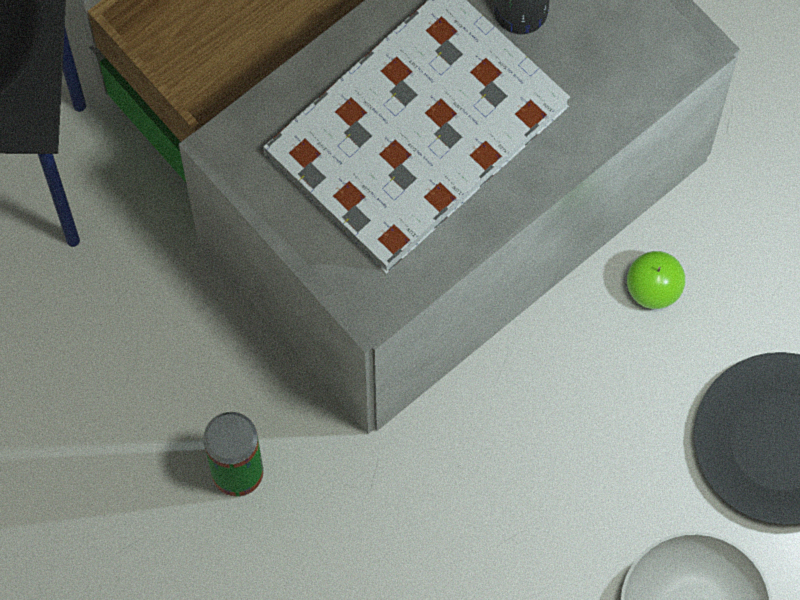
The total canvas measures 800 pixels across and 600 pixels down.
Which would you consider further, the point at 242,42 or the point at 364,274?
the point at 242,42

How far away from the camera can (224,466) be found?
274.3 cm

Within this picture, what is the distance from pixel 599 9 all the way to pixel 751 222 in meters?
0.347

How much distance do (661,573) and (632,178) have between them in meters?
0.398

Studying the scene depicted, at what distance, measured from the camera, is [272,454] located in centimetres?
286.9

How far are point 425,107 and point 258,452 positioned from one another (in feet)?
1.263

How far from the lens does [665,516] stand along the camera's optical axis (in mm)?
2848

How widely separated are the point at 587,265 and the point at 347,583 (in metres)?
0.422

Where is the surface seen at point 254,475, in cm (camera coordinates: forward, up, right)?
(280.7, -17.6, -14.6)

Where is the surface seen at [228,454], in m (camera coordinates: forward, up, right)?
(2.730, -0.151, -0.167)

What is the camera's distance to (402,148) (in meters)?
2.658

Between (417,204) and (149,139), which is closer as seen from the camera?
(417,204)

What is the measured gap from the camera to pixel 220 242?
2843 mm

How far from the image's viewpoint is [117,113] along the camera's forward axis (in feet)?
9.812

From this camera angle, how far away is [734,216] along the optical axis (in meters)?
2.953

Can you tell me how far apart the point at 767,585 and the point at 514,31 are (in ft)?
1.984

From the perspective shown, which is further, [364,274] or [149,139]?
[149,139]

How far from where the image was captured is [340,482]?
2.860m

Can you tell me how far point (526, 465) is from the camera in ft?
9.402

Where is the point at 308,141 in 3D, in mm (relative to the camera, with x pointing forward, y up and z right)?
(2660, 150, -87)

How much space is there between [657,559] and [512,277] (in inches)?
12.66
